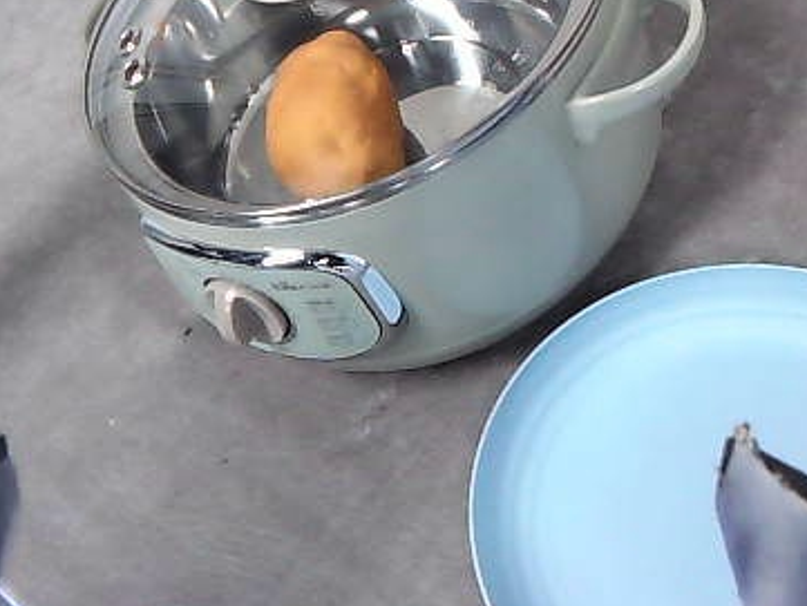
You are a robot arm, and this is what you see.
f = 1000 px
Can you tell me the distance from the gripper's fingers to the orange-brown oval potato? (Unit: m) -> 0.323 m.
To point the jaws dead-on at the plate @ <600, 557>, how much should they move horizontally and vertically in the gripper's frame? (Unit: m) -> 0.090 m to the right, 0.175 m down.
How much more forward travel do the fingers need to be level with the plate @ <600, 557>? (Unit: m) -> 0.210 m.
